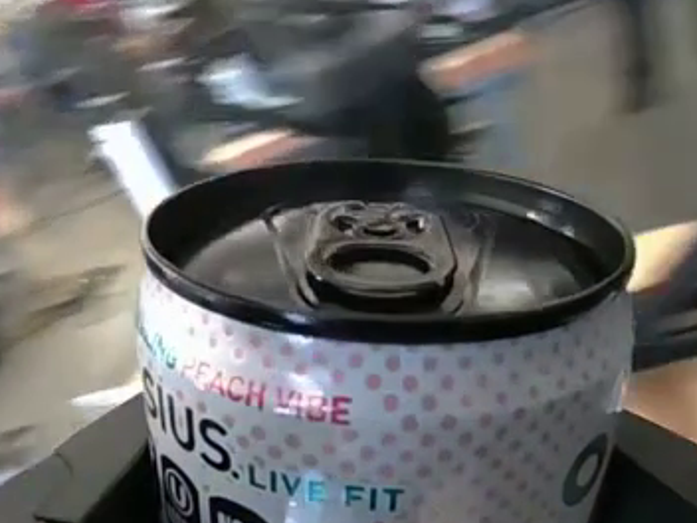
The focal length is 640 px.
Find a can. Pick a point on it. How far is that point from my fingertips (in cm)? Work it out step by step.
Where the fingertips would meet: at (368, 405), depth ≈ 11.0 cm
Can: at (387, 327), depth ≈ 5.8 cm
Ahead = object depth - fingertip depth = 5.8 - 11.0 = -5.2 cm
Right of the fingertips ≈ -0.3 cm
Down from the fingertips ≈ -1.6 cm
Distance = sqrt(ahead^2 + right^2 + down^2) = sqrt((-5.2)^2 + (-0.3)^2 + (-1.6)^2) = 5.4 cm
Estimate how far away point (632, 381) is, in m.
0.496
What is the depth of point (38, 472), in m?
0.068
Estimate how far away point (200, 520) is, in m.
0.070
